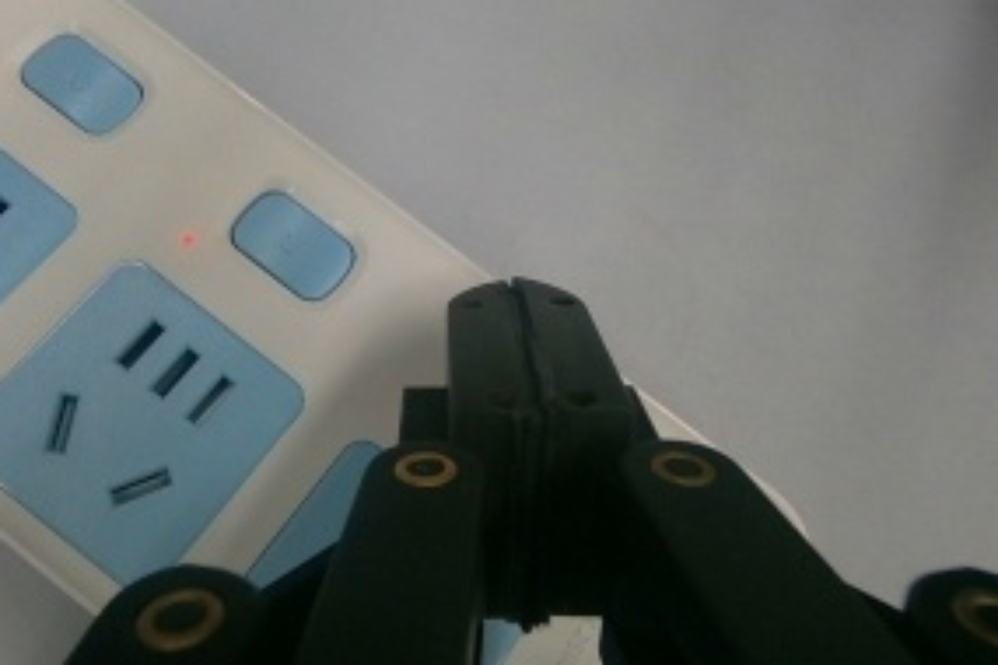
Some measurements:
(1) How long is the small blue switch at pixel (78, 78) in actual size (centimetres)? A rough figure will do. Write numbers in words.
Solution: Two centimetres
(2) Not the length, the width: how wide is the small blue switch at pixel (78, 78) (centimetres)? A rough figure will do. Write numbers in words.
Solution: One centimetre
(3) Tell me how far into the scene the small blue switch at pixel (78, 78) sits, measured from the camera. Measure in centimetres. A rough figure will do. Write numbers in words.
Solution: Twelve centimetres
